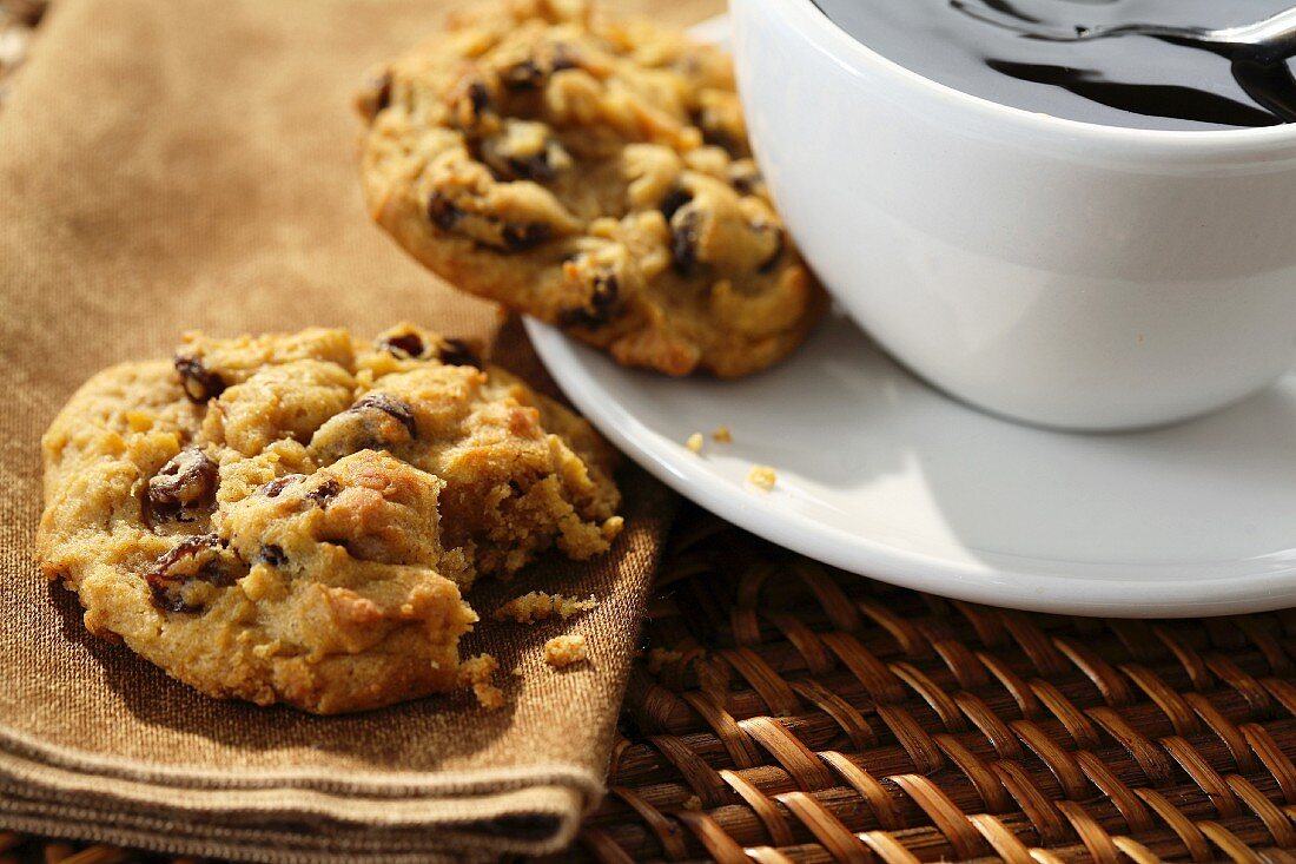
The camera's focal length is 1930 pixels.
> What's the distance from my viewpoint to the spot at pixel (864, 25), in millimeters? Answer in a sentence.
In camera coordinates, the spot at pixel (864, 25) has a depth of 254mm.
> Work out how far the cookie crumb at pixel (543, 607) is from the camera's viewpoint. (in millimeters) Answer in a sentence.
Seen from the camera, the cookie crumb at pixel (543, 607) lies at a depth of 247mm.
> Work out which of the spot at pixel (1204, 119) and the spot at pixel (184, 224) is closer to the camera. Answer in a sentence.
Comparing the spot at pixel (1204, 119) and the spot at pixel (184, 224), the smaller distance from the camera belongs to the spot at pixel (1204, 119).
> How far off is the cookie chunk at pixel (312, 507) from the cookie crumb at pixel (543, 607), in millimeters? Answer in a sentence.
Measured in 3D, the distance from the cookie crumb at pixel (543, 607) to the cookie chunk at pixel (312, 507) is 33mm.
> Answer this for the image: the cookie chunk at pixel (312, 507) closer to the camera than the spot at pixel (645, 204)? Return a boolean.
true
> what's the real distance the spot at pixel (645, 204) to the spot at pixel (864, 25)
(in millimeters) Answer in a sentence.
Measured in 3D, the distance from the spot at pixel (645, 204) to the spot at pixel (864, 25) is 45mm.
